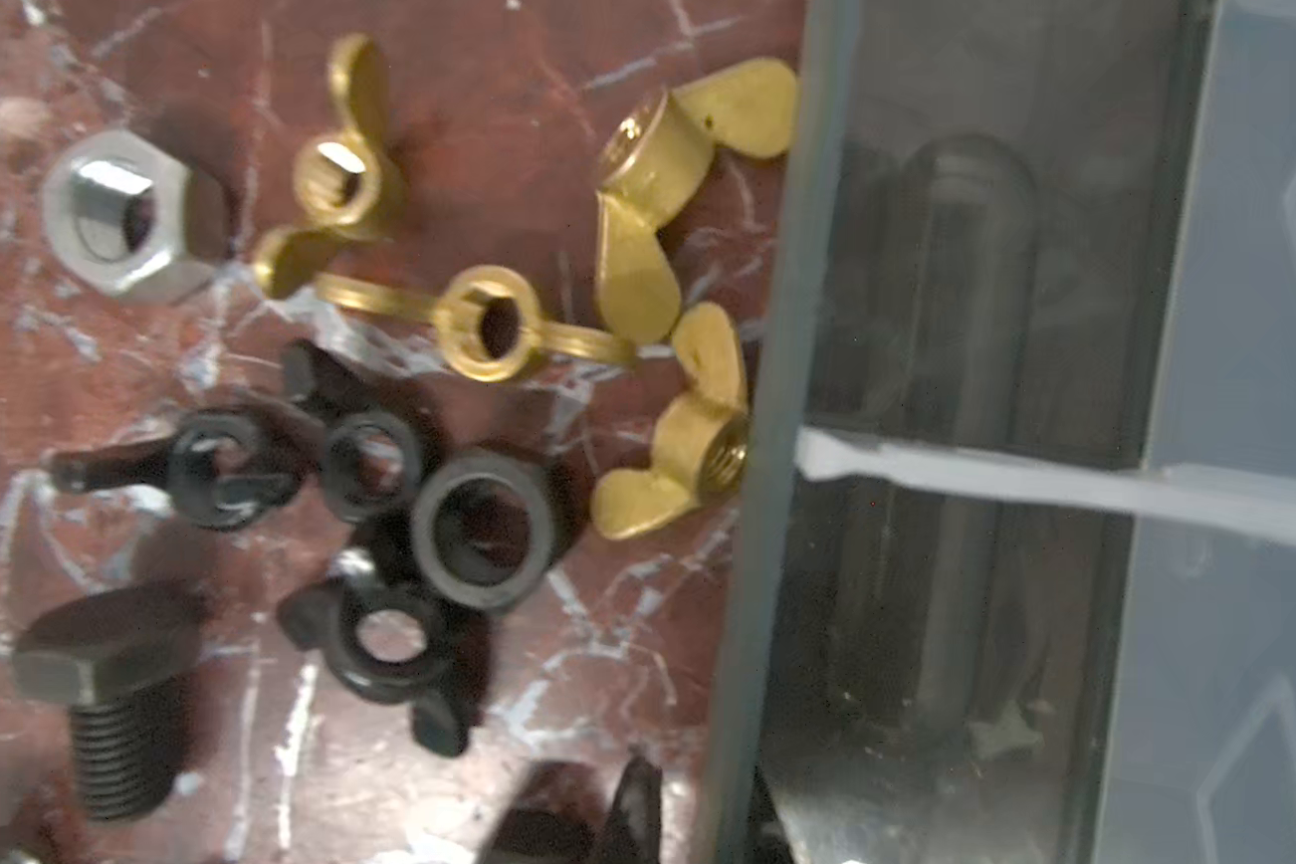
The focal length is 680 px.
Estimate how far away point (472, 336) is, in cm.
11.1
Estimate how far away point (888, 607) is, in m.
0.117
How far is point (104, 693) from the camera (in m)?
0.105
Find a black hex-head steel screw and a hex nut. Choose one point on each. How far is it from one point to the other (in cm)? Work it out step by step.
Black hex-head steel screw: at (101, 658), depth ≈ 10.4 cm
Hex nut: at (133, 210), depth ≈ 11.4 cm
Offset in the image plane ≈ 6.7 cm
Depth offset = 11.4 - 10.4 = 1.0 cm
Distance = √(offset in the image plane² + depth offset²) = √(6.7² + 1.0²) = 6.8 cm
